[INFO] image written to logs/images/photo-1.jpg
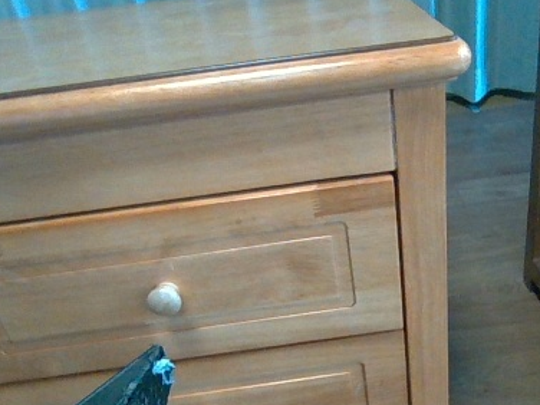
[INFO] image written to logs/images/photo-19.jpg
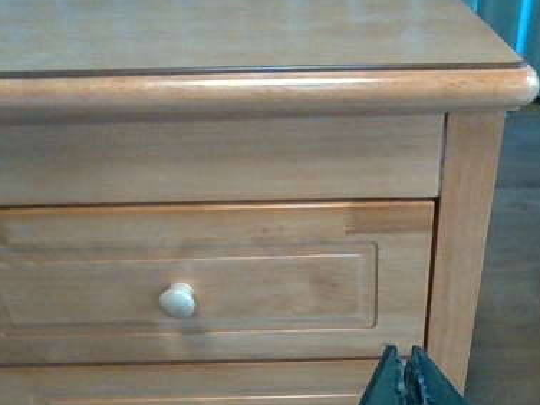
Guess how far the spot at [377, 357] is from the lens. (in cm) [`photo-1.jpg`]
49.7 centimeters
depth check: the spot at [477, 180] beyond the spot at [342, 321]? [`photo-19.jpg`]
Nope
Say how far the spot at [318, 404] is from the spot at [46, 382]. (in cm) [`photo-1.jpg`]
23.9 centimeters
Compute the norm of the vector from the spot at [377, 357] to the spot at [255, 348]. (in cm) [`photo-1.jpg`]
10.8 centimeters
